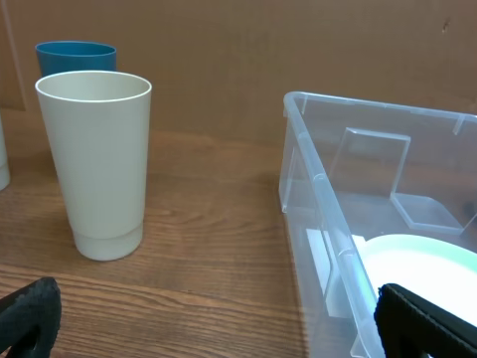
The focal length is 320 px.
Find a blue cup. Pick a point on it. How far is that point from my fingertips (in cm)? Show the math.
Where the fingertips would meet: at (217, 294), depth ≈ 9.5 cm
Blue cup: at (64, 60), depth ≈ 34.5 cm
Ahead = object depth − fingertip depth = 34.5 − 9.5 = 25.0 cm
Right of the fingertips ≈ -16.8 cm
Down from the fingertips ≈ -16.2 cm
Straight-line distance = √(ahead² + right² + down²) = √(25.0² + (-16.8)² + (-16.2)²) = 34.2 cm
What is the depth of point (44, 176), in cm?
43.9
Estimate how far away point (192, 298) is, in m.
0.29
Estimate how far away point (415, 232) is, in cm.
41.4
